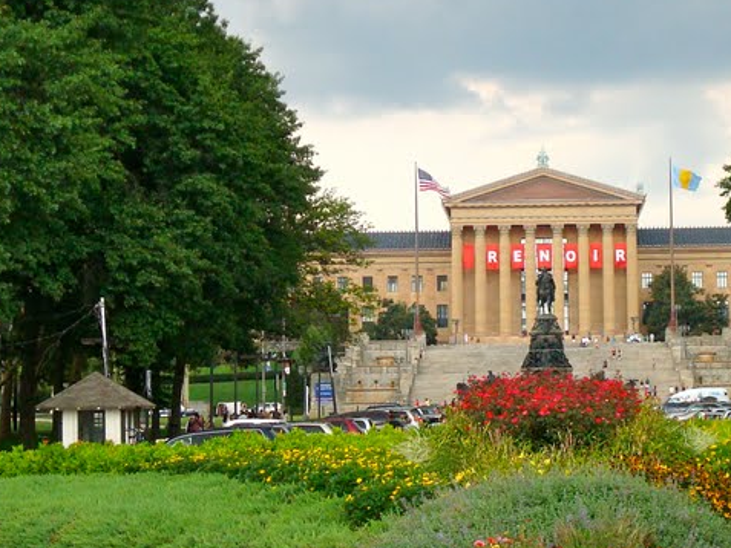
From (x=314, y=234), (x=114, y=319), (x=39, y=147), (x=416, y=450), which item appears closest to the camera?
(x=416, y=450)

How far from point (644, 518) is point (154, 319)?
119 feet

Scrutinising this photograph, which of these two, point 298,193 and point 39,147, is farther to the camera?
point 298,193

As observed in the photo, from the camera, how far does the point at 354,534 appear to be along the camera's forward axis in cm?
1398

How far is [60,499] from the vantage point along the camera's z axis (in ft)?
63.9

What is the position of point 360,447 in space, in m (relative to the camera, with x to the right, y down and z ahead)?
(-0.05, 2.03, 19.93)

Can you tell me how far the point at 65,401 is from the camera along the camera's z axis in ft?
119

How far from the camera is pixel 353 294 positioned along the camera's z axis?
250 ft

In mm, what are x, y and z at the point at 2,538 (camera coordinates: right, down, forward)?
(-3753, 2740, 18041)

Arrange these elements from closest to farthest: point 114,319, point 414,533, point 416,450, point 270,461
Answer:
point 414,533
point 416,450
point 270,461
point 114,319

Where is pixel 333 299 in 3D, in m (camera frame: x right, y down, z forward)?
(-1.33, 1.06, 71.76)

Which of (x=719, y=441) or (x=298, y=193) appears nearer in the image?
(x=719, y=441)

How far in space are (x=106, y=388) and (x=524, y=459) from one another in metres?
22.3

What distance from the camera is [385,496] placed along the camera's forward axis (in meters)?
14.9

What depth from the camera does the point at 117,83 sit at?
1830 inches

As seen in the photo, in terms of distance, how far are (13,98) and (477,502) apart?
28265 mm

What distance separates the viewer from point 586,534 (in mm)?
11658

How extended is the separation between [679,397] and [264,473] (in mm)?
57875

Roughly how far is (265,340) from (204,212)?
19957 millimetres

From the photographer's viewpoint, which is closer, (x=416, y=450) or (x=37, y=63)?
(x=416, y=450)

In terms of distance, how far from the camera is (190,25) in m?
58.5

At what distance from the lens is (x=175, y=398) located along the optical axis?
190 feet

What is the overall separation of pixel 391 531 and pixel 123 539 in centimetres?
412
